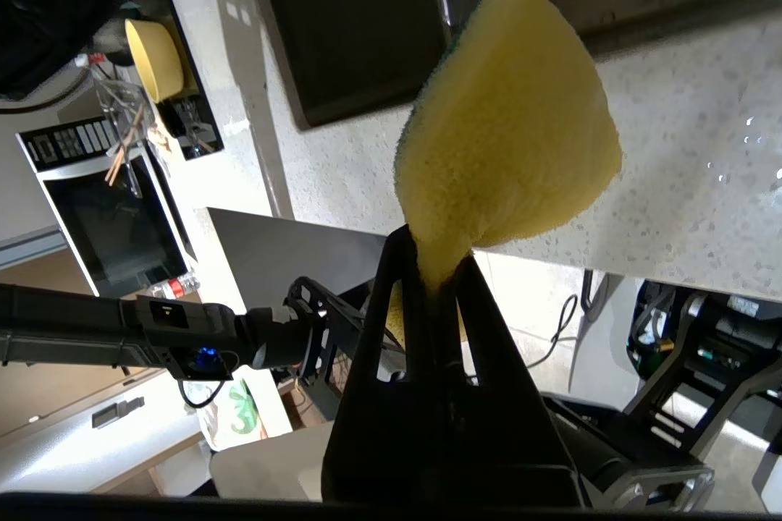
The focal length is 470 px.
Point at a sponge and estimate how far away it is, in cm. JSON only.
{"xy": [509, 154], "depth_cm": 10.3}
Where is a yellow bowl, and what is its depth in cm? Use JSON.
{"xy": [158, 64], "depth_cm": 69.9}
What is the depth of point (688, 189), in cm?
18.4
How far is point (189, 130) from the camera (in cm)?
86.2
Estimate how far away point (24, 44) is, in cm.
31.3
